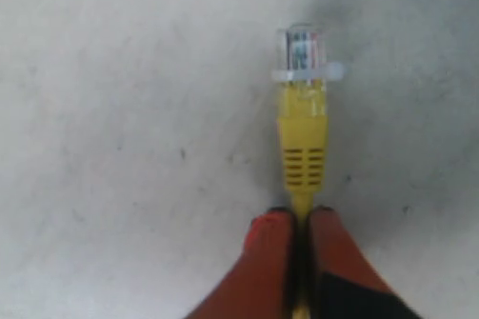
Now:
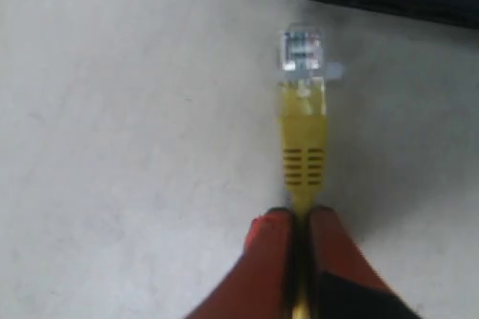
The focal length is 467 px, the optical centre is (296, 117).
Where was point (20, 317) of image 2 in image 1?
out of view
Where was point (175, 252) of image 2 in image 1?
[98, 112]
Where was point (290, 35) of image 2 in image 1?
moved
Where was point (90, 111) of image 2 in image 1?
out of view
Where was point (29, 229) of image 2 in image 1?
out of view
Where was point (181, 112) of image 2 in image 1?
out of view
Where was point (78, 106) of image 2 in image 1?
out of view
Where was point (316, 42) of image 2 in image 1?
moved
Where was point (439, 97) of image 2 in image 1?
out of view
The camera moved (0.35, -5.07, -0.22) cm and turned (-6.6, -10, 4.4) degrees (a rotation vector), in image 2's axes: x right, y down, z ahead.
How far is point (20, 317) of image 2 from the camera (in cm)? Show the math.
In image 1: out of view, so can't triangulate
Estimated depth: about 13.8 cm
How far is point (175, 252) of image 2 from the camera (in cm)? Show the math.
In image 1: (98, 112)
Lens distortion: small
With the camera's turn undone = (98, 112) rotated by (6.6, 10, -4.4) degrees = (186, 71)
Shift in y = 71 - 252 = -181 px
Pixels from centre = 71 - 117 = -46 px
Depth = (focal length * move down - pixels from centre * move ahead) / shift = (467 * (-5.07) - (-46) * (-0.22)) / (-181) = (-2367.69 - 10.12) / (-181) = -2377.81 / (-181) = 13.1 cm
